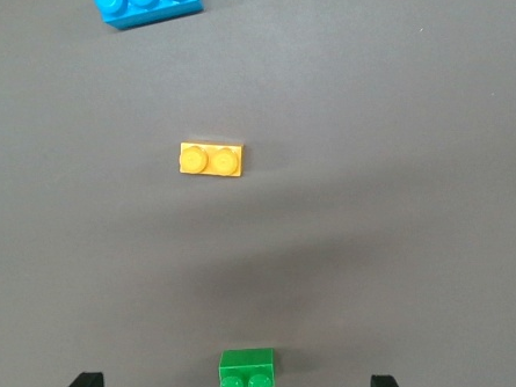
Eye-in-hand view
Operator: Turn this picture through a half turn: is the blue three-stud brick near (142, 0) then on the right or left of it?
Robot: right
Operator: If an object sitting exactly at the photo's centre swapped places with the blue three-stud brick near (142, 0), which way would that object move, left or right?
Robot: left
Operator: Suppose a check flags an error unless the yellow block near (201, 158) sits right of the gripper from the camera's view. Would the check pass?
Robot: no
Operator: If a gradient fades the image to black at its top edge, which of the green two-stud brick near (245, 369) or the blue three-stud brick near (142, 0) would be dimmed more?
Robot: the blue three-stud brick
